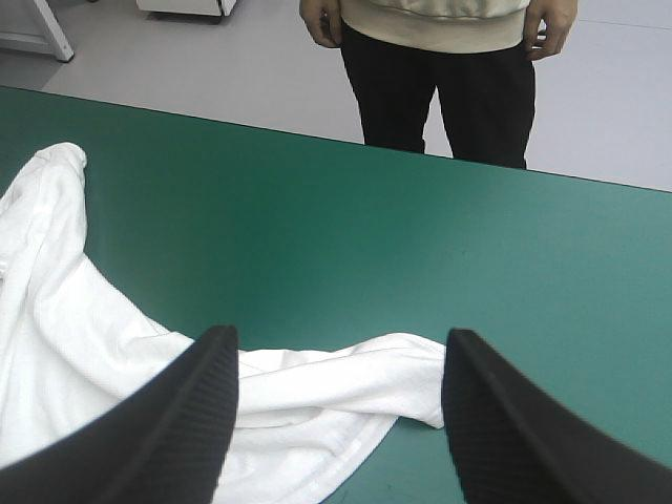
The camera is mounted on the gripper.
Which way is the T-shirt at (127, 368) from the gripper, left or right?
Left
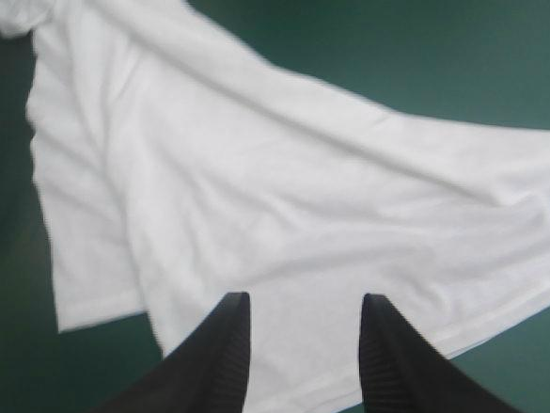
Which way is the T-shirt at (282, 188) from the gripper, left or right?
Left
